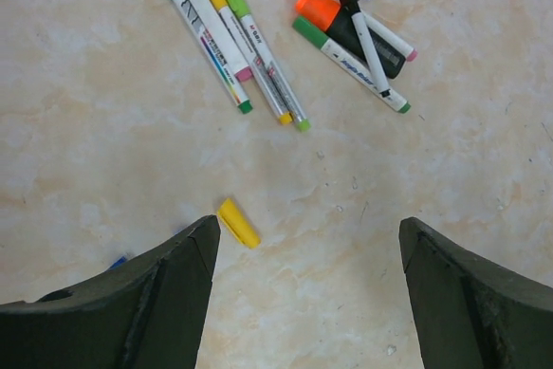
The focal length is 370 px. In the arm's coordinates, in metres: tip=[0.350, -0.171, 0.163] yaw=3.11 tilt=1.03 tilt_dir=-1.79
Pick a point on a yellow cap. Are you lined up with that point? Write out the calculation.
Yellow cap: pixel (238, 223)
Spot straight below the gripper: (259, 229)
Error right in the picture ≈ -0.017 m
Error up in the picture ≈ 0.004 m
Picture right, in the arm's axes = (cos(yaw), sin(yaw)) = (cos(3.11), sin(3.11)) = (-1.000, 0.032)
Picture up, in the arm's axes = (-sin(yaw), cos(yaw)) = (-0.032, -1.000)
Move = error right · picture right + error up · picture up = -0.017 · (-1.000, 0.032) + 0.004 · (-0.032, -1.000) = (0.017, -0.005) m
New position = tip + move = (0.350, -0.171) + (0.017, -0.005) = (0.367, -0.176) m
Length of the move = √(0.017² + (-0.005)²) = 0.018 m
Lined up (within 0.02 m)? 0.018 < 0.02, so yes
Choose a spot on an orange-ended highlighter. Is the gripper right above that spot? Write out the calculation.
Orange-ended highlighter: pixel (318, 9)
Spot straight below the gripper: (259, 229)
Error right in the picture ≈ 0.041 m
Error up in the picture ≈ 0.175 m
Picture right, in the arm's axes = (cos(yaw), sin(yaw)) = (cos(3.11), sin(3.11)) = (-1.000, 0.032)
Picture up, in the arm's axes = (-sin(yaw), cos(yaw)) = (-0.032, -1.000)
Move = error right · picture right + error up · picture up = 0.041 · (-1.000, 0.032) + 0.175 · (-0.032, -1.000) = (-0.047, -0.174) m
New position = tip + move = (0.350, -0.171) + (-0.047, -0.174) = (0.303, -0.345) m
Length of the move = √((-0.047)² + (-0.174)²) = 0.180 m
Lined up (within 0.02 m)? 0.180 ≥ 0.02, so no
